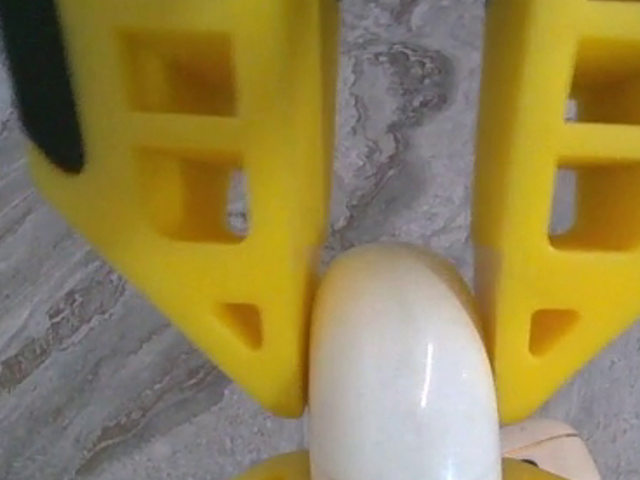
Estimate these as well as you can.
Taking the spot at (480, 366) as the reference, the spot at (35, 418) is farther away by 31 cm.
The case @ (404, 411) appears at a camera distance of 6 cm.
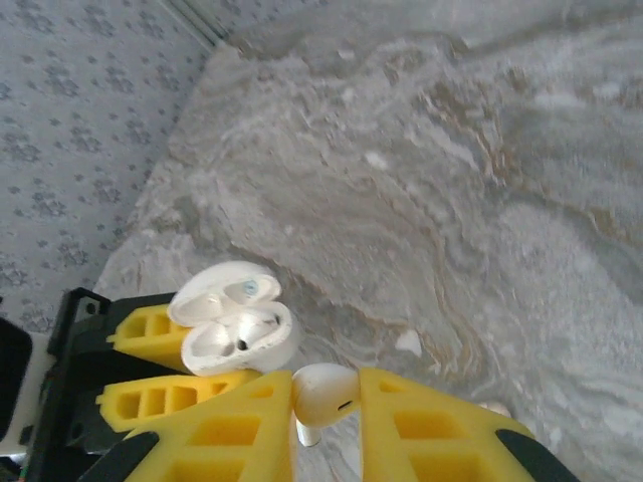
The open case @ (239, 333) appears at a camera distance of 16 cm.
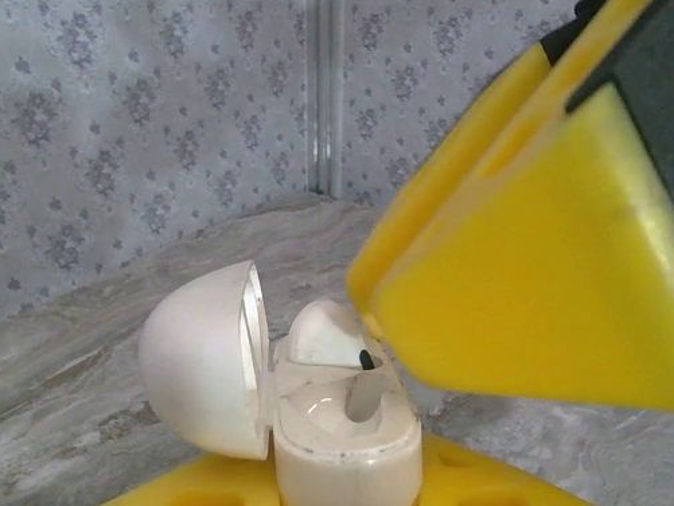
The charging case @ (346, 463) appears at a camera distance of 6 cm.
